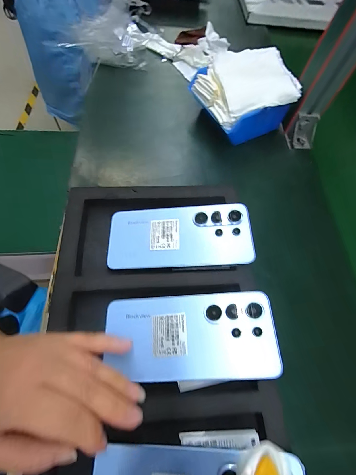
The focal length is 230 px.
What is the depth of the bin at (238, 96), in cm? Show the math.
Edges: (219, 53), (278, 127)
True size across the view ≈ 15.1 cm
Size in pixels = √((278 − 219)² + (127 − 53)²) = 95 px
Distance from the camera = focal length × true size ÷ size in pixels = 230 × 15.1 ÷ 95 = 36.6 cm
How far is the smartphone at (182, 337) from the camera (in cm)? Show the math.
Edges: (103, 356), (280, 351)
True size across the view ≈ 17.6 cm
Size in pixels = √((280 − 103)² + (356 − 351)²) = 177 px
Distance from the camera = focal length × true size ÷ size in pixels = 230 × 17.6 ÷ 177 = 22.9 cm
